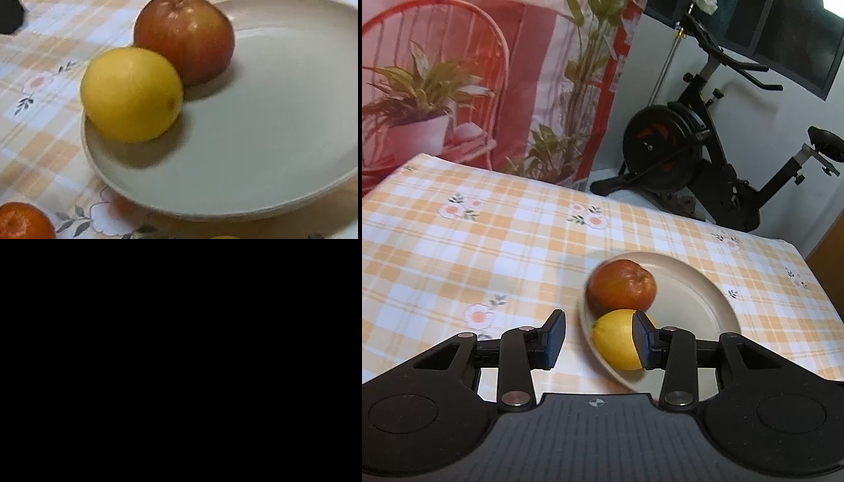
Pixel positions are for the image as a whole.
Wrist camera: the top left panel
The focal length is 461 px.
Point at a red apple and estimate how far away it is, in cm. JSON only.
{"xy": [184, 37], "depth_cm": 26.9}
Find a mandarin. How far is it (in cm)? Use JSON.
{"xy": [20, 237], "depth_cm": 20.8}
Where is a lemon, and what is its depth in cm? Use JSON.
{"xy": [131, 95], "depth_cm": 24.2}
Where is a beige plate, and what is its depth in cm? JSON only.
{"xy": [312, 102], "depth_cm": 27.1}
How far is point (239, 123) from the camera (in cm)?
27.1
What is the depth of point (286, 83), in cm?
28.8
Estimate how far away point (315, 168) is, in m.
0.236
